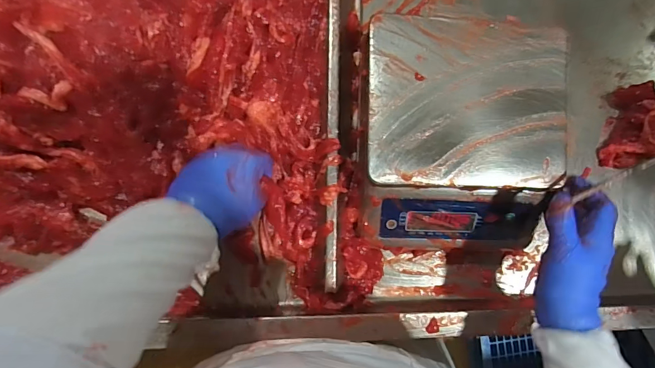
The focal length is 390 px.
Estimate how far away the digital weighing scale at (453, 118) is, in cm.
46.9
